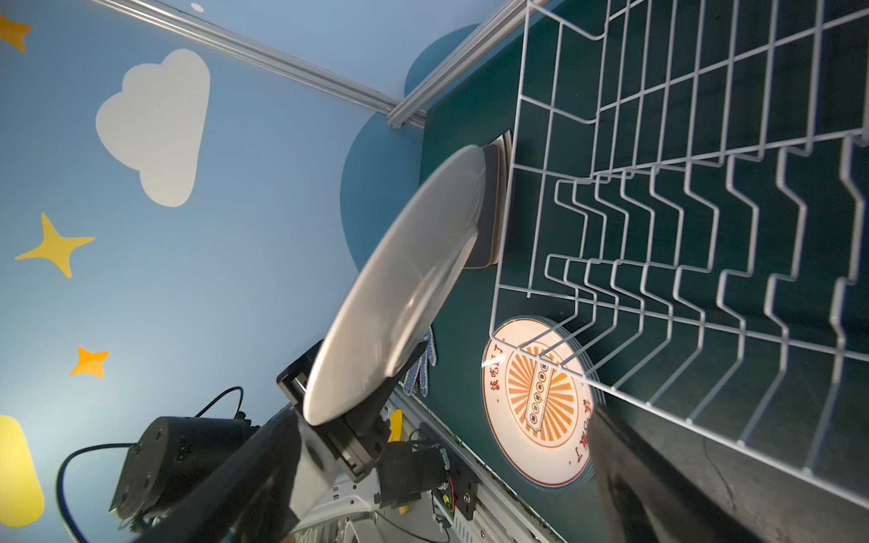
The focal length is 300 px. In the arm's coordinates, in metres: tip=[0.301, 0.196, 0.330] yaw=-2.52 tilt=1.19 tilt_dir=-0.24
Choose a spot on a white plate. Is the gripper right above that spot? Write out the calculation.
White plate: pixel (408, 276)
Going straight down, the gripper lands at: (754, 374)
Gap right in the picture ~ -0.049 m
Gap up in the picture ~ 0.055 m
Picture right, in the arm's axes = (cos(yaw), sin(yaw)) = (cos(-2.52), sin(-2.52)) = (-0.813, -0.582)
Picture up, in the arm's axes = (-sin(yaw), cos(yaw)) = (0.582, -0.813)
Move = gap right * picture right + gap up * picture up = -0.049 * (-0.813, -0.582) + 0.055 * (0.582, -0.813) = (0.072, -0.016) m
Goal = tip + move = (0.301, 0.196) + (0.072, -0.016) = (0.373, 0.180) m
Length of the move = sqrt(0.072**2 + (-0.016)**2) = 0.074 m
Lined up (within 0.02 m)? 0.074 >= 0.02, so no
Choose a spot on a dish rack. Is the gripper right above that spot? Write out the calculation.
Dish rack: pixel (689, 168)
Going straight down, the gripper lands at: (754, 374)
Gap right in the picture ~ 0.000 m
Gap up in the picture ~ 0.178 m
Picture right, in the arm's axes = (cos(yaw), sin(yaw)) = (cos(-2.52), sin(-2.52)) = (-0.813, -0.582)
Picture up, in the arm's axes = (-sin(yaw), cos(yaw)) = (0.582, -0.813)
Move = gap right * picture right + gap up * picture up = 0.000 * (-0.813, -0.582) + 0.178 * (0.582, -0.813) = (0.104, -0.145) m
Goal = tip + move = (0.301, 0.196) + (0.104, -0.145) = (0.405, 0.051) m
Length of the move = sqrt(0.104**2 + (-0.145)**2) = 0.178 m
Lined up (within 0.02 m)? 0.178 >= 0.02, so no
